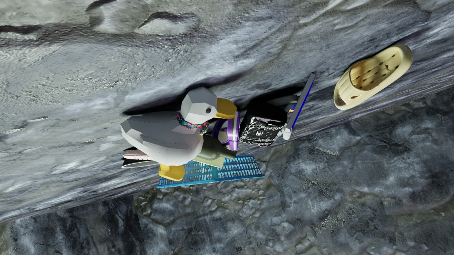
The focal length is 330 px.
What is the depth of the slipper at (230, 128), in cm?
103.2
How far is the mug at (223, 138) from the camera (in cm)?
129.2
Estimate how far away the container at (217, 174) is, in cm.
123.5
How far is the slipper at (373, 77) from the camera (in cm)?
88.3
